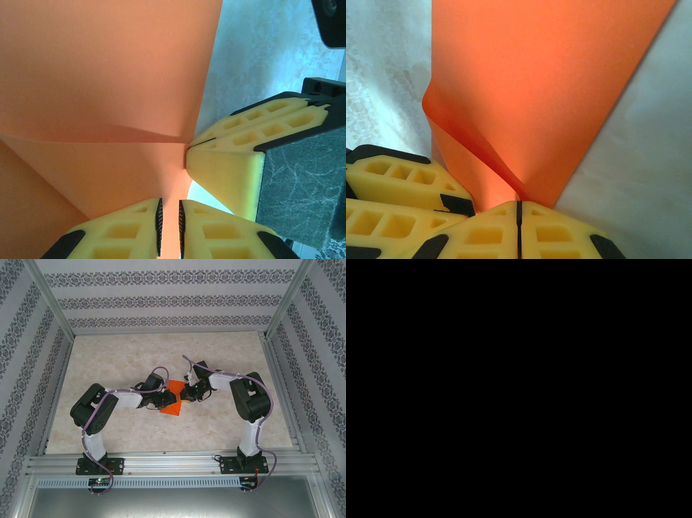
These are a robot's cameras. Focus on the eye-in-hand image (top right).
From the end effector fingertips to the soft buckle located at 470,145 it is 0.044 meters.
